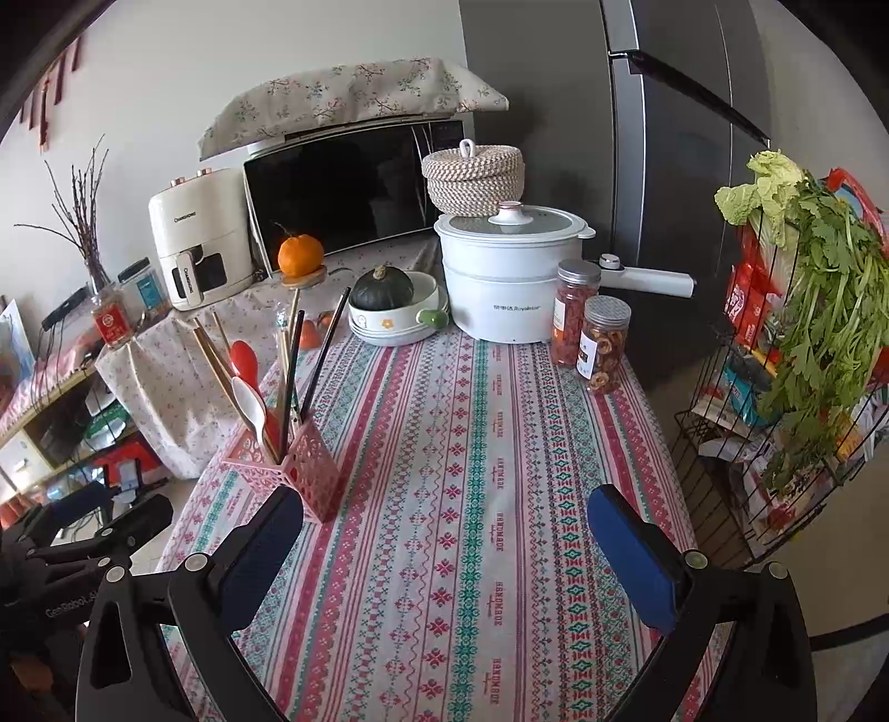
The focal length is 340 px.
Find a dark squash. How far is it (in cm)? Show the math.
Position in the image: (384, 289)
Edge pixels: (353, 288), (413, 288)
Size in pixels = 413 - 353 = 60 px
Actual size ≈ 9.5 cm
Depth = focal length · actual size / size in pixels = 340 · 9.5 / 60 = 53.8 cm
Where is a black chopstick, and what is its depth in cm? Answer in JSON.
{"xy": [322, 354], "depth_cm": 27.3}
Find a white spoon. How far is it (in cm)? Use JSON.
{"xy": [248, 399], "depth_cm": 28.1}
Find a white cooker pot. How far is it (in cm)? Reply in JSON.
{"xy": [501, 261], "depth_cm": 41.3}
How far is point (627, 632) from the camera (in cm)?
19.6
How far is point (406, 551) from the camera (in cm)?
28.9
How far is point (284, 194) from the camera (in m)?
0.504
